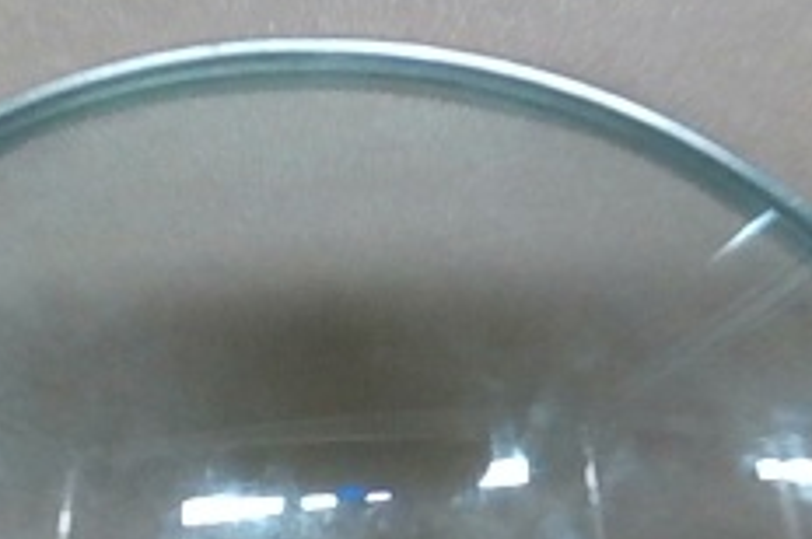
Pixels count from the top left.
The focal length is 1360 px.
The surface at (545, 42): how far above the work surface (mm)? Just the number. 0
